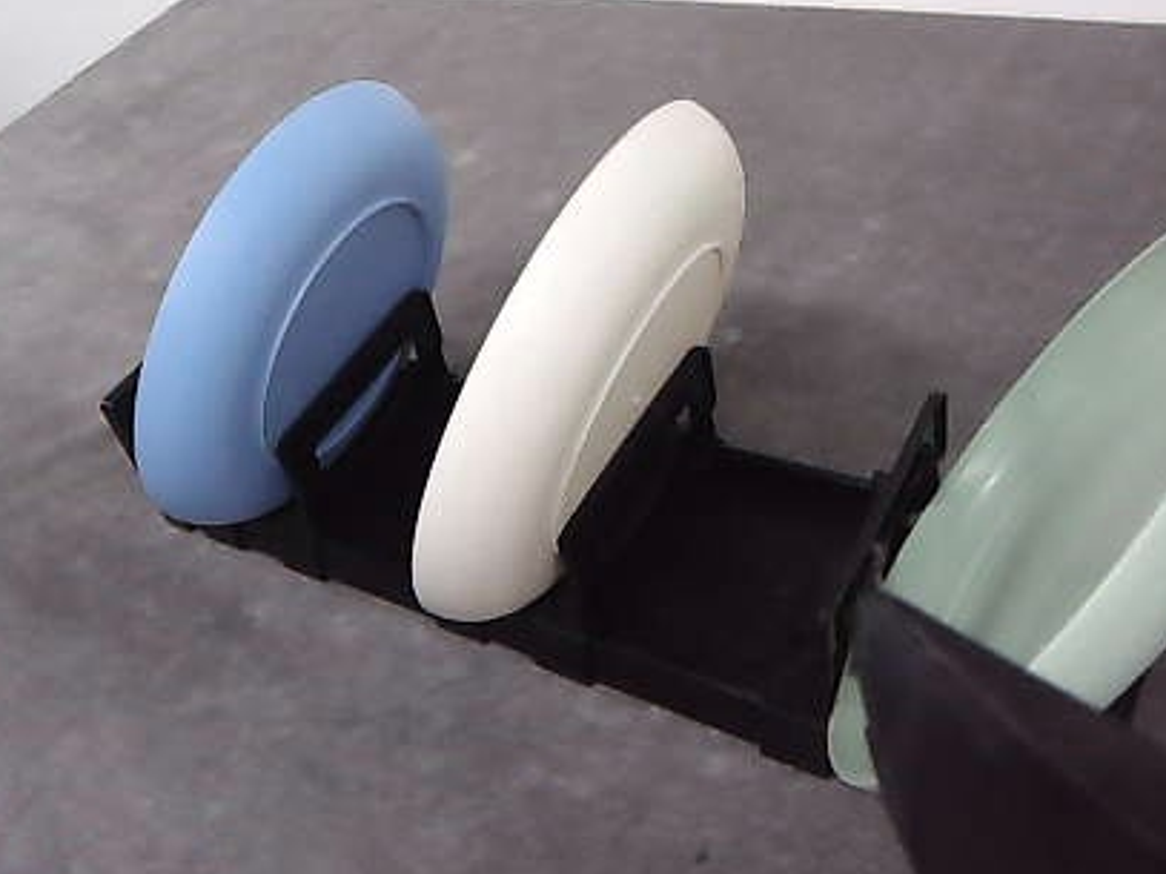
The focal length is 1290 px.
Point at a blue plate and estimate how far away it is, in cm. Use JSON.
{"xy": [322, 230], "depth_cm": 47.6}
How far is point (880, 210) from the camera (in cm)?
64.0
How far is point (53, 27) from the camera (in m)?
1.356
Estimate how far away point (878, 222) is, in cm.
63.3
